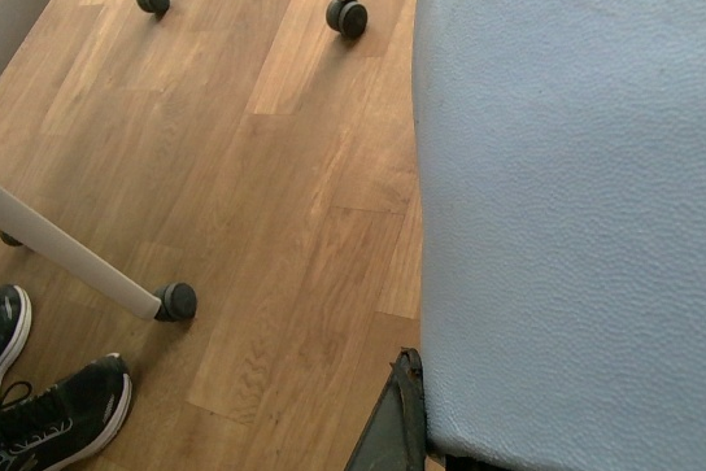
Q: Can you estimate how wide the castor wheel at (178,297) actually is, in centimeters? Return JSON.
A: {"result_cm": 4.8}
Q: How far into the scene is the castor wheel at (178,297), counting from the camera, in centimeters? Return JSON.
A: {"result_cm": 68.4}
